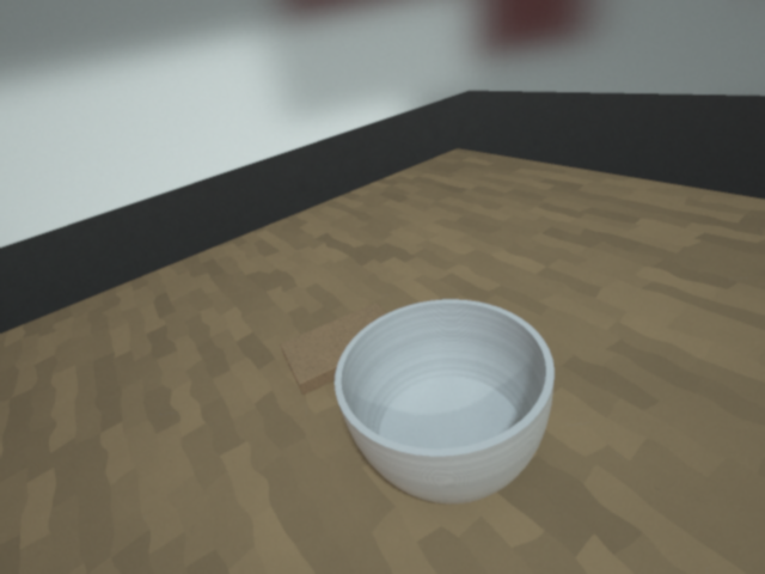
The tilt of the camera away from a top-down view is 58 deg.
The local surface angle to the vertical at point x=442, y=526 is 90 deg.
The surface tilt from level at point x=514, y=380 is 72 deg.
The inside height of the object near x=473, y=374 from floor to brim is 2.0 in.
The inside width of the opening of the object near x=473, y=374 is 3.8 in.
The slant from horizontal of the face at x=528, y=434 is 89 deg.
